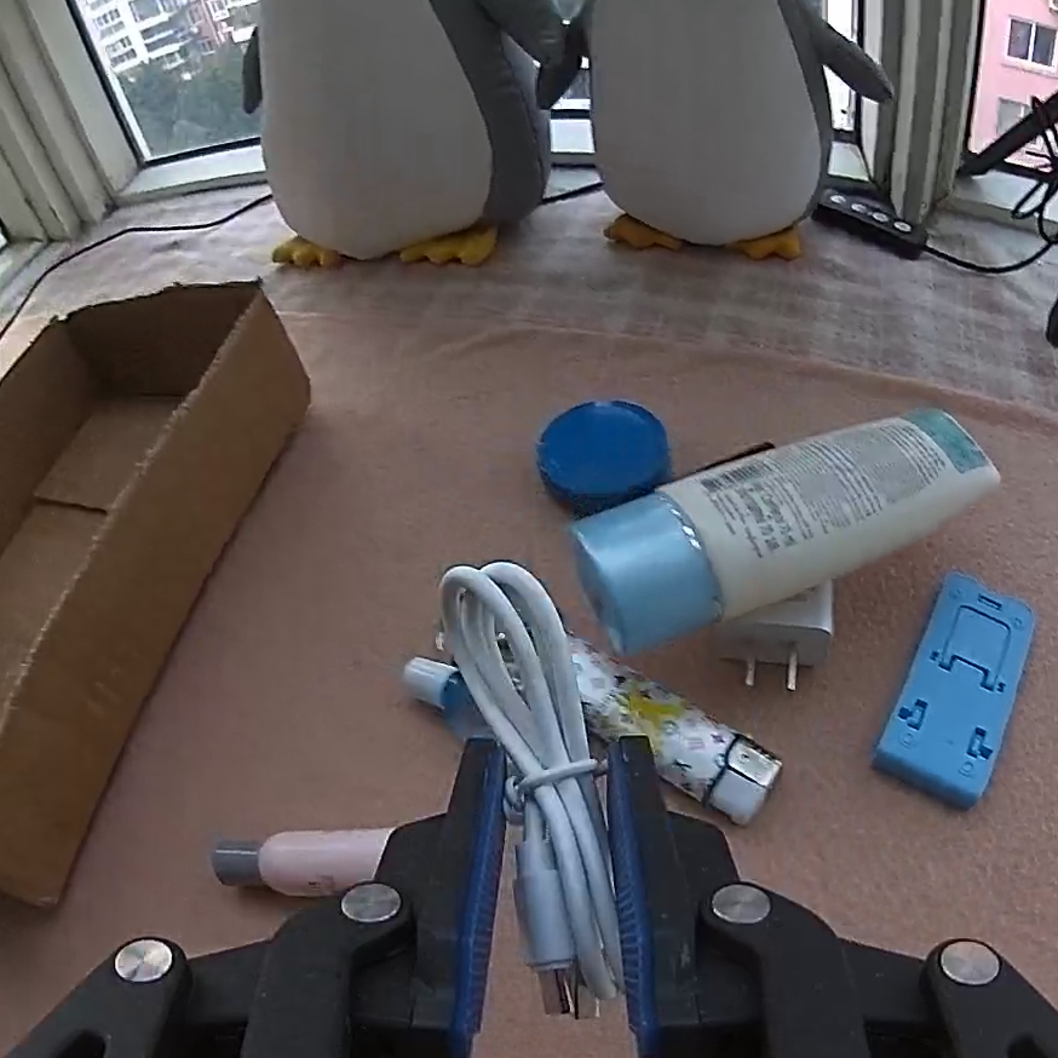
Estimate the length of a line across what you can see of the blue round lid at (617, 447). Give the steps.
Physical size ≈ 5.2 cm
Edge pixels: (539, 476), (666, 430)
Apparent size = √((666 − 539)² + (476 − 430)²) = 135 px
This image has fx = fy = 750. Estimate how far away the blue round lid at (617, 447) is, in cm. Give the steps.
Distance from the camera = focal length × physical size ÷ apparent size = 750 × 5.2 ÷ 135 = 28.9 cm
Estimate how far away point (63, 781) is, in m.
0.209
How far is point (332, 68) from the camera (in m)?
0.315
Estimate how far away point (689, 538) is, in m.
0.199
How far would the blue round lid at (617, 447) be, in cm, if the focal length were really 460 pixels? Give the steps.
Distance from the camera = focal length × physical size ÷ apparent size = 460 × 5.2 ÷ 135 = 17.7 cm
